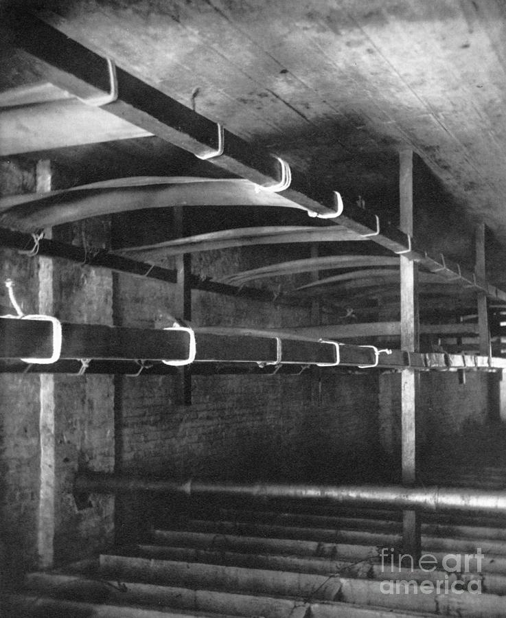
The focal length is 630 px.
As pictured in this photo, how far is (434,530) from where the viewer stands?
397cm

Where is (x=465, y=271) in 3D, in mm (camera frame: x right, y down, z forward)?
(1386, -244, 4098)

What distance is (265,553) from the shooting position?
3680mm

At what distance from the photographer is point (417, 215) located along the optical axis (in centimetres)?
464

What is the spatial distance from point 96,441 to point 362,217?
246 cm

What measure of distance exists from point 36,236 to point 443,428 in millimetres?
9108

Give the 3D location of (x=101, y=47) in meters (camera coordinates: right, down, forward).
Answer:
(-0.58, -1.00, 2.40)

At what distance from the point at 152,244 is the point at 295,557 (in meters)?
2.00

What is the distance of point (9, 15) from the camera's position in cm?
117

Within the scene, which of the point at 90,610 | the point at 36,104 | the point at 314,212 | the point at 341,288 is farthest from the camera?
the point at 341,288

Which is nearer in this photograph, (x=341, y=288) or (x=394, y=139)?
(x=394, y=139)

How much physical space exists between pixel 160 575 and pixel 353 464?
457 centimetres

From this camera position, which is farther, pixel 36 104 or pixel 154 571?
pixel 154 571

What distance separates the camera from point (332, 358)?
3012 millimetres

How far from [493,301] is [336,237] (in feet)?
15.9

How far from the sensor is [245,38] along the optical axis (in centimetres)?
233

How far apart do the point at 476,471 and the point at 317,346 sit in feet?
13.8

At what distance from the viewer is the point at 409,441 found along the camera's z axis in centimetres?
348

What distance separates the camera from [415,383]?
11.8 ft

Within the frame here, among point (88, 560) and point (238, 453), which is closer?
point (88, 560)

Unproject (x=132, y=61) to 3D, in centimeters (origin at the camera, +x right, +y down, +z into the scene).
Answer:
(-48, -100, 254)

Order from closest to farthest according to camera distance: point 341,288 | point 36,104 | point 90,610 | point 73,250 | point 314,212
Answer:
point 36,104, point 314,212, point 90,610, point 73,250, point 341,288

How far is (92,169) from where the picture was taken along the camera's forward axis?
13.0ft
